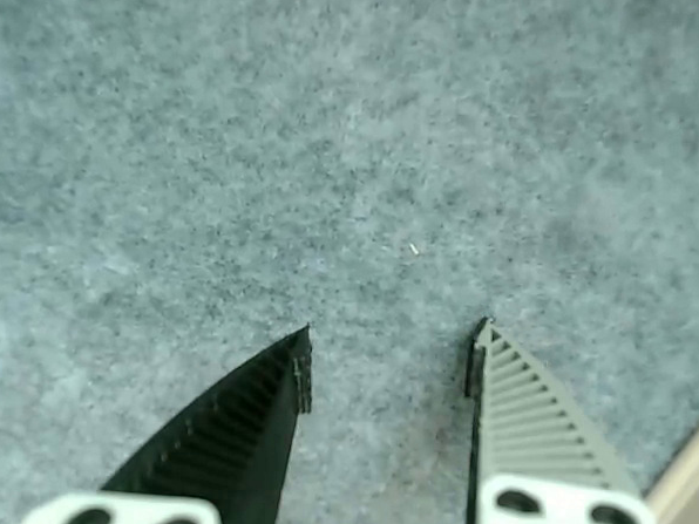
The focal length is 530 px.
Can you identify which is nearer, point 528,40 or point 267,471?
point 267,471

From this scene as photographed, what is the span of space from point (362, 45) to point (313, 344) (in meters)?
0.068

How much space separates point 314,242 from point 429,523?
0.256ft

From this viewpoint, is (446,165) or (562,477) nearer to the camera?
(562,477)

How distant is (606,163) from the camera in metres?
0.122

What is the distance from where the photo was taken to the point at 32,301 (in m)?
0.122

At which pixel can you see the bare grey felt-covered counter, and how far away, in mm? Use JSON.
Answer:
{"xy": [318, 124], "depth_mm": 118}

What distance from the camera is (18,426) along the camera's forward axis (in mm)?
127

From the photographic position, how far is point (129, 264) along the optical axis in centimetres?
12.1

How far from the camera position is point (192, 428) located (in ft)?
0.289

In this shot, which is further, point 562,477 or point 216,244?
point 216,244

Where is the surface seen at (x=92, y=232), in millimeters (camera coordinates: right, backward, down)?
(-59, -120, -7)

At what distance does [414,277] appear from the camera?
0.409ft

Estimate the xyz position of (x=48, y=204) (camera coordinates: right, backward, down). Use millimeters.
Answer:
(-68, -118, -13)

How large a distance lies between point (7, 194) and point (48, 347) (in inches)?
1.43

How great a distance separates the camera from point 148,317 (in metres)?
0.124

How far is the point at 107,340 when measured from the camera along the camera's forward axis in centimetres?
12.4

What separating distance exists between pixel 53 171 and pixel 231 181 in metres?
0.039
